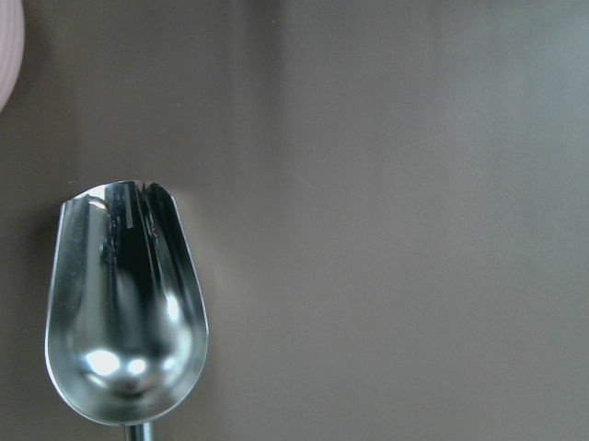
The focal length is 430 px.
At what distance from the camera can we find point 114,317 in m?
0.26

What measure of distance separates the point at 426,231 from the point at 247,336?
0.479ft

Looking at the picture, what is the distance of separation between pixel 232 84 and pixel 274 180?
70 mm

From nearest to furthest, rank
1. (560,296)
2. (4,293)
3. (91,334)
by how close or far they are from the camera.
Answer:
(91,334), (4,293), (560,296)

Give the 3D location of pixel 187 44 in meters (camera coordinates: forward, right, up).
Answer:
(0.278, -0.071, 0.115)

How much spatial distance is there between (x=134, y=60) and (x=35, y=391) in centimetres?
23.6

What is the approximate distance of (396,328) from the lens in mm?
303

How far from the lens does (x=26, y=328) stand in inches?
11.38

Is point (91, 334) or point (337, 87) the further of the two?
point (337, 87)

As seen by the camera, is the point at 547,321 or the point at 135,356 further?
the point at 547,321

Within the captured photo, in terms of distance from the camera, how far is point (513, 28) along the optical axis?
289 mm

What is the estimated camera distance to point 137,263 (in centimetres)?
26.8

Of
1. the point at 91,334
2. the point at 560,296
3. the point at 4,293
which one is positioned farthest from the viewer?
the point at 560,296

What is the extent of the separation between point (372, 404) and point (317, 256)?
4.56 inches

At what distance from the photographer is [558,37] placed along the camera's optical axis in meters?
0.29

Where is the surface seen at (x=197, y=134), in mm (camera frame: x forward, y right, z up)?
(284, -66, 57)

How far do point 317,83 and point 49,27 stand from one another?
177 mm

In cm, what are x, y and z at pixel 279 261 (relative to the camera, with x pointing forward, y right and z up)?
(29.5, -1.1, -2.9)

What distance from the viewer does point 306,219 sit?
29.3 cm

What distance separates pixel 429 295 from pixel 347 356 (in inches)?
2.87

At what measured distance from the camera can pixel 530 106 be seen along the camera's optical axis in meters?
0.29

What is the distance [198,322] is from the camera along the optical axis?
263mm

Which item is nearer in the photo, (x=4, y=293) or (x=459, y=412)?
(x=4, y=293)
